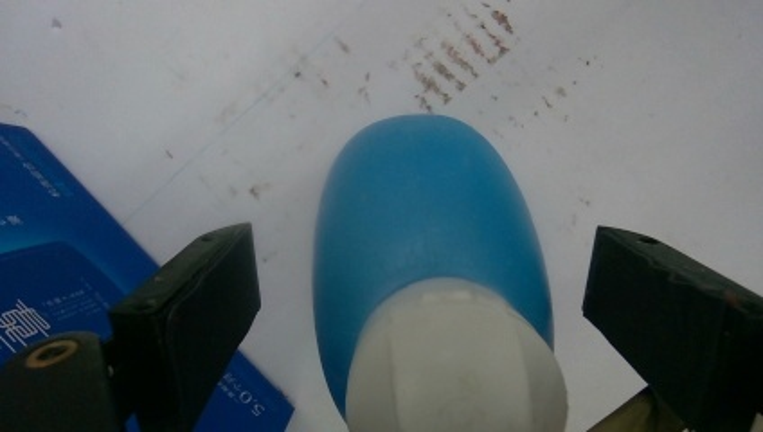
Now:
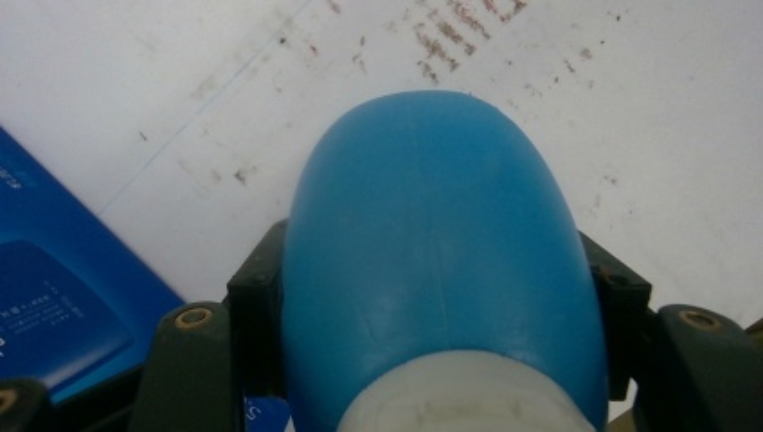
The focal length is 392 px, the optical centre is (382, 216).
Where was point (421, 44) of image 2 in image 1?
[419, 80]
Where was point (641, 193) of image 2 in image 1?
[612, 214]
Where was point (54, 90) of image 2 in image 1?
[93, 112]
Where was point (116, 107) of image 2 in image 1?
[146, 127]
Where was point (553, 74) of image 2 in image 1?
[533, 109]
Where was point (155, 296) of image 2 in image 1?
hidden
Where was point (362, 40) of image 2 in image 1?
[367, 76]
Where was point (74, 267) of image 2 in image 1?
[104, 268]
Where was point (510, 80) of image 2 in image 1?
[495, 112]
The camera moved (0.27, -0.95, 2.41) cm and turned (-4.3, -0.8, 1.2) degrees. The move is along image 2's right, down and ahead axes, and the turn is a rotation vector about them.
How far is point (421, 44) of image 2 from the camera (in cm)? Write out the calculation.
In image 1: (419, 80)
Lens distortion: small
With the camera's turn undone = (419, 80) rotated by (4.3, 0.8, -1.2) degrees = (422, 45)
Shift in x = 422 - 421 = 1 px, too small to triangulate
Depth by eye ~ 20.3 cm
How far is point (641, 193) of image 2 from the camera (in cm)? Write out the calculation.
In image 1: (612, 214)
Lens distortion: small
With the camera's turn undone = (612, 214) rotated by (4.3, 0.8, -1.2) degrees = (620, 179)
Shift in x = 620 - 641 = -21 px
Pixels from centre = 620 - 382 = 238 px
Depth = (focal length * move right - pixels from centre * move ahead) / shift = (392 * 0.27 - 238 * 2.41) / (-21) = (105.84 - 573.58) / (-21) = -467.74 / (-21) = 22.3 cm
